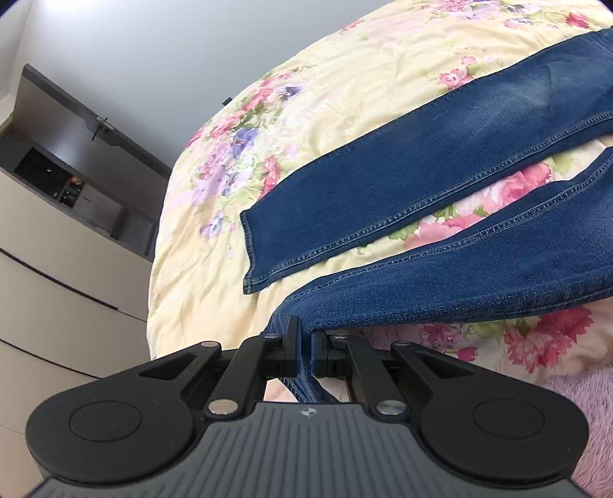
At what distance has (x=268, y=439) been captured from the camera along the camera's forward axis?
0.164 ft

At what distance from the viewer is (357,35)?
634 mm

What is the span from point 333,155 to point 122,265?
1.675 metres

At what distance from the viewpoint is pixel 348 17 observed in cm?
138.7

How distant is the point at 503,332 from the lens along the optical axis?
0.697 feet

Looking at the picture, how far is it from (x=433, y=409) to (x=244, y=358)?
0.059 meters

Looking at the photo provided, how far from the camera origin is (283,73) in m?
0.784

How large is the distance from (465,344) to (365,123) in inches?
14.85

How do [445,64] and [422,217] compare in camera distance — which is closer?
[422,217]

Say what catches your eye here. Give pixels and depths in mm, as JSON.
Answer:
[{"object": "pale yellow floral quilt", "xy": [215, 268], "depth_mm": 501}]

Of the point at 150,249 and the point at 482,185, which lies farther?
the point at 150,249

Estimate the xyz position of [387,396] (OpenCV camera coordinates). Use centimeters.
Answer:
(2.0, 3.6, 6.4)

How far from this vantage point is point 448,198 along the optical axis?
0.991ft

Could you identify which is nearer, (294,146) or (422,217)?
(422,217)

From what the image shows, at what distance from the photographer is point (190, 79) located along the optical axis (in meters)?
1.711

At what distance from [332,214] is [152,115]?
2.308m

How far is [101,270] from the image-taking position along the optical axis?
1.401 metres

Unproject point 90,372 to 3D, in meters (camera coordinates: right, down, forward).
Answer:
(-1.162, 0.623, 1.092)
